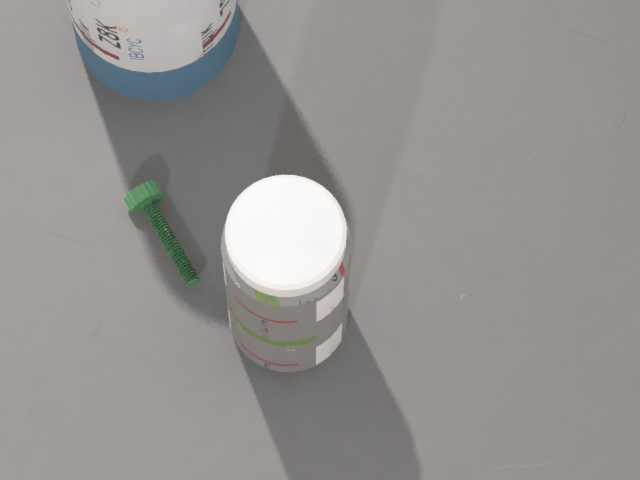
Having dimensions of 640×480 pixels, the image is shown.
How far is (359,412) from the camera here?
121.8 centimetres

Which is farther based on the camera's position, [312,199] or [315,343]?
[315,343]

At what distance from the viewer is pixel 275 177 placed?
3.637 ft

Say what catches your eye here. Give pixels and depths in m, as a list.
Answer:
- jar [287,272]: 1.093 m

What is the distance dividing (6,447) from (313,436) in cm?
15.5

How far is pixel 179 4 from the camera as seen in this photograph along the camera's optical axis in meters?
1.163

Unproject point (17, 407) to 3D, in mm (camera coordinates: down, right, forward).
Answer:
(85, -154, 1218)

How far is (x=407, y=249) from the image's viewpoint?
124.5 cm

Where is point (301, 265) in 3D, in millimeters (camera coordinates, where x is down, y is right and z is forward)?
(12, -8, 1094)

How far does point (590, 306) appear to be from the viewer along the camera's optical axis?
1236mm

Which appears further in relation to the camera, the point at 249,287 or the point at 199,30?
the point at 199,30

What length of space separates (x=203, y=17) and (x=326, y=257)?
0.166 metres

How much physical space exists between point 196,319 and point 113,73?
136mm

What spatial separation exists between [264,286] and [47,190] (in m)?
0.205

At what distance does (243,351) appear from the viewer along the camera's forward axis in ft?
3.997

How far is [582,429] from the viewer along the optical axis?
121.5 centimetres

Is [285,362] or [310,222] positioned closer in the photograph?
[310,222]

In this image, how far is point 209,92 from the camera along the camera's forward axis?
1273 mm
